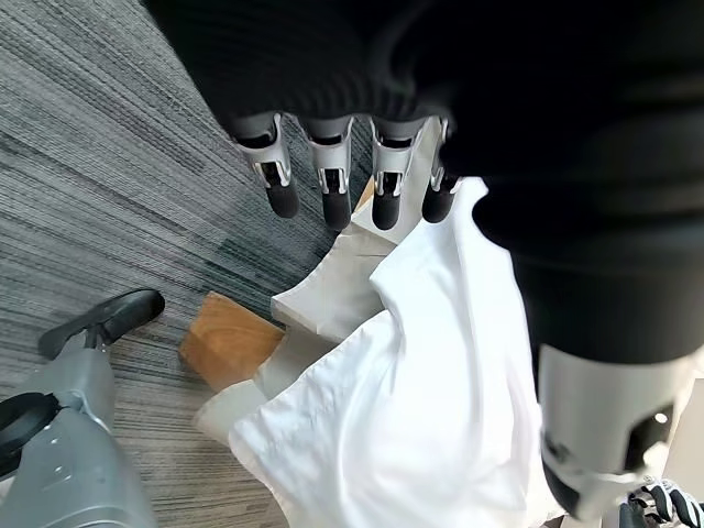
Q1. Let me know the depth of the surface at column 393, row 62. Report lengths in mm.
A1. 59 millimetres.

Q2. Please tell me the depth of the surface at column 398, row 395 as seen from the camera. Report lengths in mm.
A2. 303 millimetres.

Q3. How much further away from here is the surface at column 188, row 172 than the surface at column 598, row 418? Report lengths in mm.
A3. 540 millimetres.

